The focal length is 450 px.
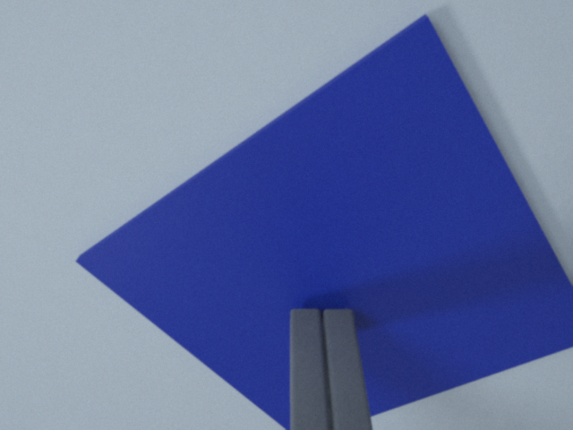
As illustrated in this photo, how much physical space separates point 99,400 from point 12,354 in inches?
1.39

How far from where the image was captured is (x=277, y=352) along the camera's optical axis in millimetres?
142

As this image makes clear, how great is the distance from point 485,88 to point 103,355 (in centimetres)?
14.1

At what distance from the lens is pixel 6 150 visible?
10.9 centimetres

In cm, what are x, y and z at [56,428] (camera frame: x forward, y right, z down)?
(18.1, -9.3, 8.6)

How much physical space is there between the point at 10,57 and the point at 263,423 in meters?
0.14

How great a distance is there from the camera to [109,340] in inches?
5.81

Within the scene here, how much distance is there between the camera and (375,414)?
15.7 cm

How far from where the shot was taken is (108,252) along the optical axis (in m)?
0.12

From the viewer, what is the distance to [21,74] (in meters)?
0.10

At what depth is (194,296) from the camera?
13.0 centimetres

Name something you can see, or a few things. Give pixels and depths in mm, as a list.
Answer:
- tile (355,234): 114 mm

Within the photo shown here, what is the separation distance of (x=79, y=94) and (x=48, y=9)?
0.02 m

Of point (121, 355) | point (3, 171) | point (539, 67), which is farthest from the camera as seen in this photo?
point (121, 355)

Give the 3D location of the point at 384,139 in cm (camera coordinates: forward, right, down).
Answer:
(9.9, 2.2, -1.7)

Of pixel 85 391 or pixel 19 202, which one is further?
pixel 85 391

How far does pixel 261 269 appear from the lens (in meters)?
0.12

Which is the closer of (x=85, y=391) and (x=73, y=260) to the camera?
(x=73, y=260)
